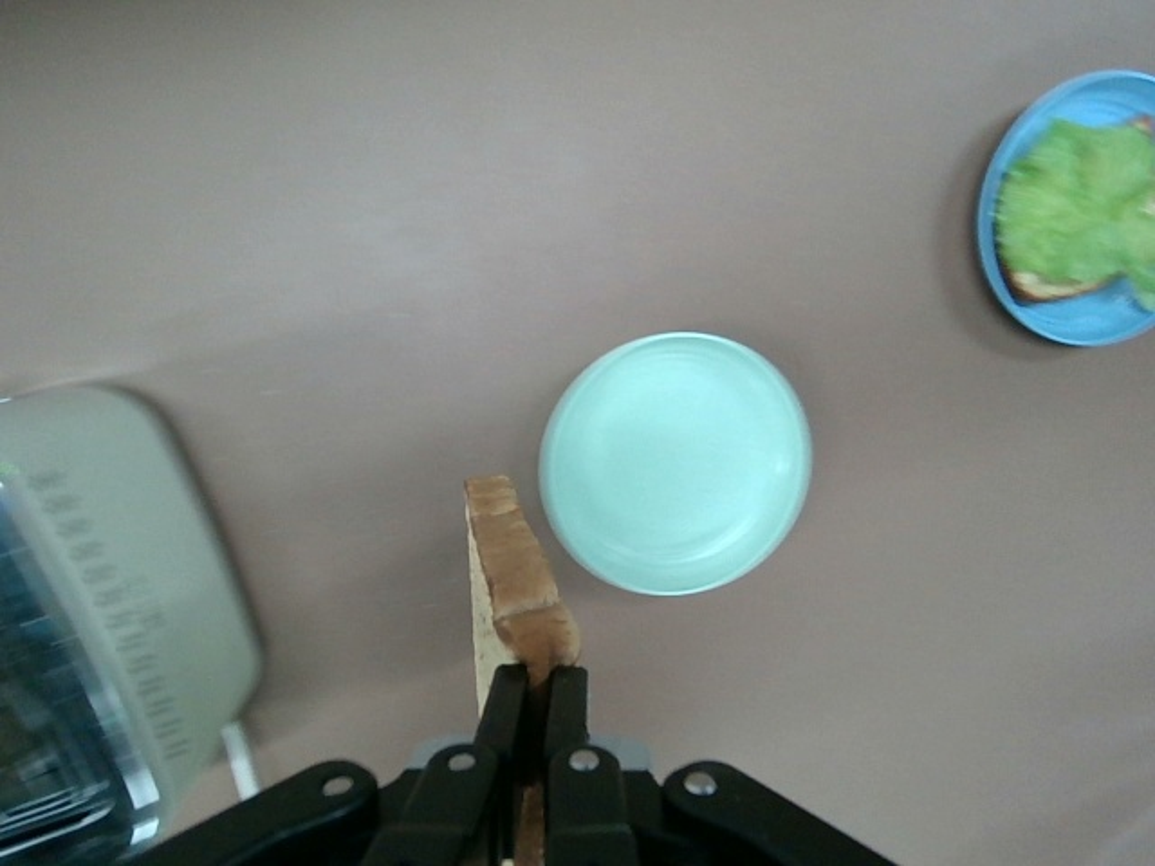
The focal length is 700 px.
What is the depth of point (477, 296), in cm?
49.8
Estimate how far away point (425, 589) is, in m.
0.533
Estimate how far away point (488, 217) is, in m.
0.489
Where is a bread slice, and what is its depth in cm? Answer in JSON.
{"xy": [1029, 287], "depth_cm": 53.2}
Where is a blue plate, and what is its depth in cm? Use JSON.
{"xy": [675, 446], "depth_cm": 53.4}
